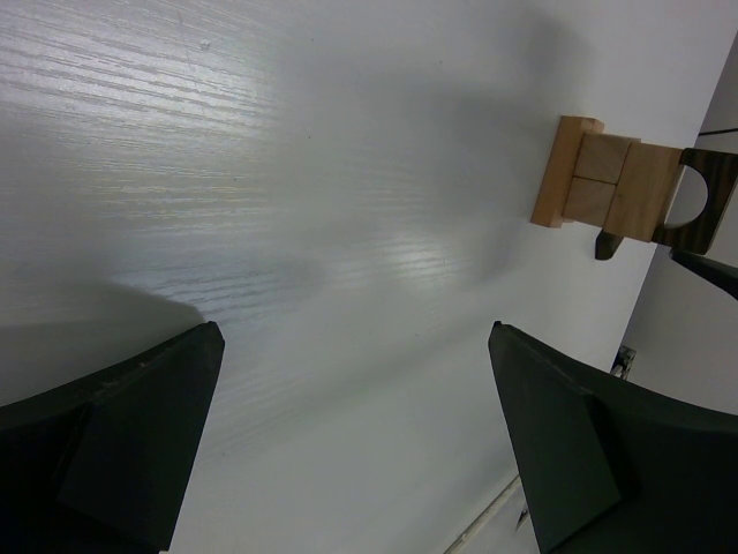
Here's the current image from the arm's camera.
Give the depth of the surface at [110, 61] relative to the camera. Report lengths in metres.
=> 0.105 m
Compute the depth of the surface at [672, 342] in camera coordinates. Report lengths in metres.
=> 0.942 m
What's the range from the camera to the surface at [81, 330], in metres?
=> 0.120 m
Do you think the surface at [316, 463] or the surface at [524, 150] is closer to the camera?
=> The surface at [316, 463]
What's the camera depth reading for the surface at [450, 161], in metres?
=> 0.224 m
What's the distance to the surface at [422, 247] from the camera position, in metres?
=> 0.231 m
